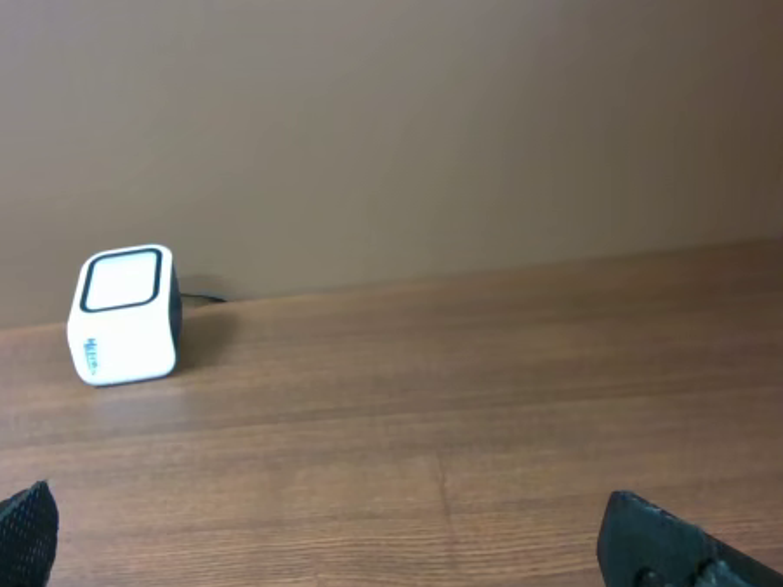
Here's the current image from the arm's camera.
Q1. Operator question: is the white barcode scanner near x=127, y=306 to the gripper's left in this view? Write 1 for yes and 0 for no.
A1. 1

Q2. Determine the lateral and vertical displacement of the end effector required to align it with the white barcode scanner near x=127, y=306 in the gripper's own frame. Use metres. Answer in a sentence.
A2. In gripper coordinates, pointing the fingers straight at the white barcode scanner near x=127, y=306 calls for a shift of 0.179 metres to the left and 0.131 metres down.

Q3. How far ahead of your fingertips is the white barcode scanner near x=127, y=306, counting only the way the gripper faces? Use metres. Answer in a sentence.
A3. Along the gripper's pointing direction, the white barcode scanner near x=127, y=306 lies ahead of the fingertips by 0.379 metres.

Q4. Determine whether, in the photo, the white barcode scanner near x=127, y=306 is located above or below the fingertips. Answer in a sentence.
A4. The white barcode scanner near x=127, y=306 appears above the fingertips in the photo.

